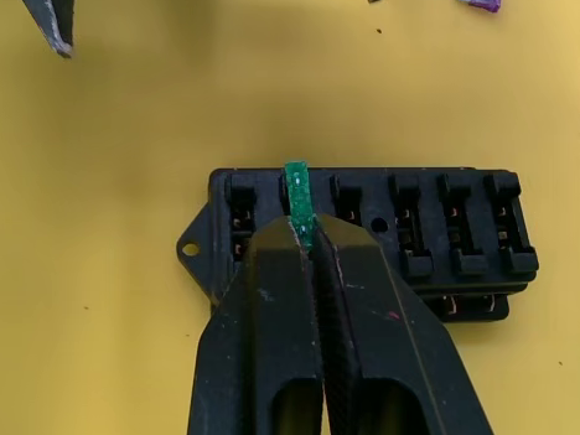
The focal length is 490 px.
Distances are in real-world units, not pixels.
| the spot at pixel x=481, y=284 to the spot at pixel x=389, y=56 dist | 0.093 m |
| the spot at pixel x=363, y=376 depth estimate | 0.062 m |
| the spot at pixel x=470, y=192 camera range | 0.144 m |
| farther item, the spot at pixel x=212, y=273 vs the spot at pixel x=389, y=56 | the spot at pixel x=389, y=56 |
